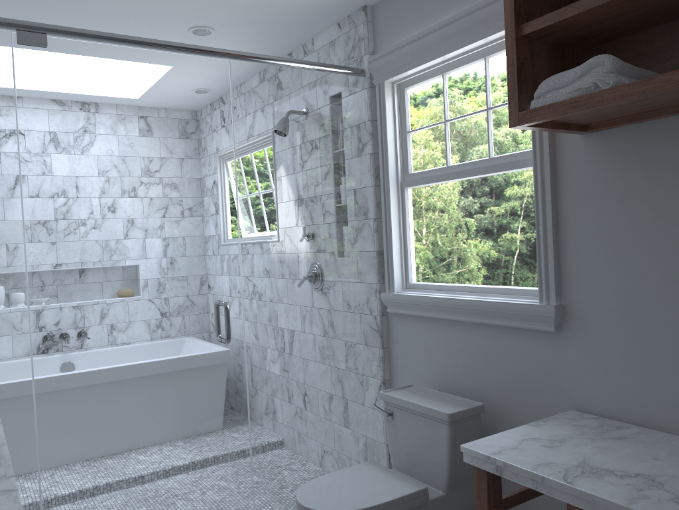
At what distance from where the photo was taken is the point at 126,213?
21.4 feet

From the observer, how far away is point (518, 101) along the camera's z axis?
1756mm

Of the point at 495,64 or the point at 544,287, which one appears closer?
the point at 544,287

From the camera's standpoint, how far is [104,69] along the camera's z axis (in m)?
6.99

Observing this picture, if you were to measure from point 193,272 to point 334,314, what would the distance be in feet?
6.27

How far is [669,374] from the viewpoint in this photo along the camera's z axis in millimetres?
1776

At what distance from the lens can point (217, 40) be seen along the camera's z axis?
3280 mm

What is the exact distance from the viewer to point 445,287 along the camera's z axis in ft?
8.65

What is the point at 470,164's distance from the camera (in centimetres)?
251

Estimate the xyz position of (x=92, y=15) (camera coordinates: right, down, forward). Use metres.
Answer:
(-1.20, -1.16, 2.86)

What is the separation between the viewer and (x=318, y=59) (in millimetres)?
3285

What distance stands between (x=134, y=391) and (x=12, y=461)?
102 centimetres

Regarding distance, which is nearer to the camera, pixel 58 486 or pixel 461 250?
pixel 58 486

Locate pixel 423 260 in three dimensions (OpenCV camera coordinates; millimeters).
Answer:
(2104, 141, 14748)

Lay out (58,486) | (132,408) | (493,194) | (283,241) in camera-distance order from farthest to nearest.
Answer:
(493,194), (283,241), (132,408), (58,486)

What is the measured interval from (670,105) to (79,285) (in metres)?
5.73

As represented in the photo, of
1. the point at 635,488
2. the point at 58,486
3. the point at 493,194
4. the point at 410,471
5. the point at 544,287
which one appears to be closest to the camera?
the point at 635,488

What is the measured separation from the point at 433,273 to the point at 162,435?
10294 mm

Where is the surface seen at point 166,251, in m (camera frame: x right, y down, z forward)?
(-1.93, -0.04, 6.55)

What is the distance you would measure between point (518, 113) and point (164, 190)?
18.8 feet

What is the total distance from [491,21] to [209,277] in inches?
198

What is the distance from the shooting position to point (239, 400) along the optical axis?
5.96 metres
